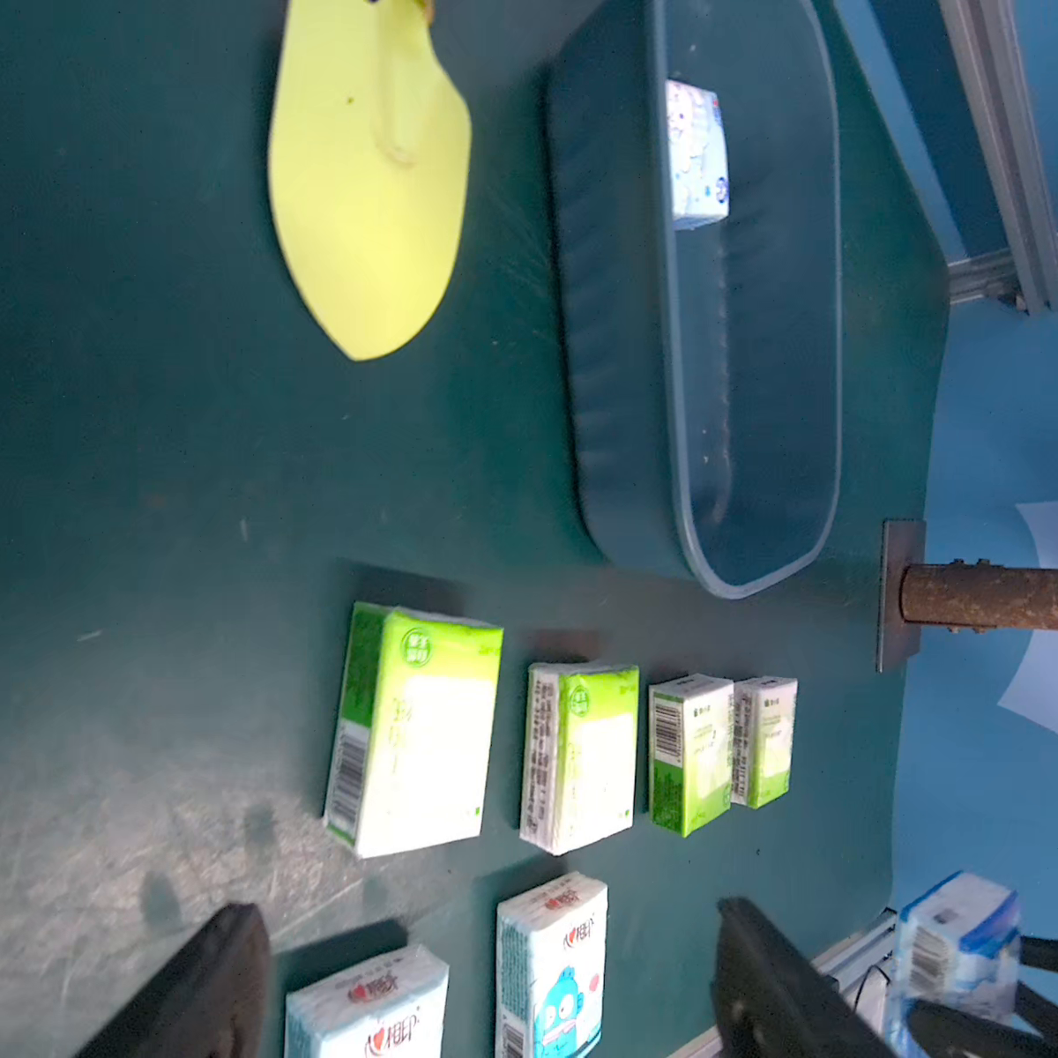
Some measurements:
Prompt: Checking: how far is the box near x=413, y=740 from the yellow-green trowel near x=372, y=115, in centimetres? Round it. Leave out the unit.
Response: 19

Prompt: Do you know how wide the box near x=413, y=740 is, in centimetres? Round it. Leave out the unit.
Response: 5

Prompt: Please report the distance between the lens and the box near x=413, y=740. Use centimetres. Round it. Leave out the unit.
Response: 19

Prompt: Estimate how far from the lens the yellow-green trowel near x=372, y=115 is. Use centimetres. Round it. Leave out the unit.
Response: 19

